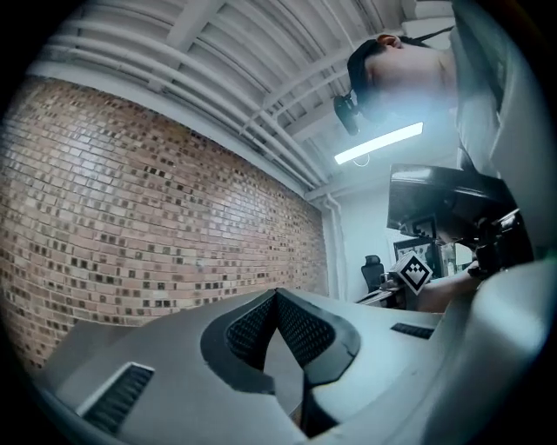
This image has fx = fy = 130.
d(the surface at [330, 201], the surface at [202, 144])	8 ft.
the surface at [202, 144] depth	4 ft.
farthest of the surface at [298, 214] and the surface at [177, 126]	The surface at [298, 214].
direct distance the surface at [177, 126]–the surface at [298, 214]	7 ft.
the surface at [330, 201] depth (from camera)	8 ft.
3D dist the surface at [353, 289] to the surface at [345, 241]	3 ft.
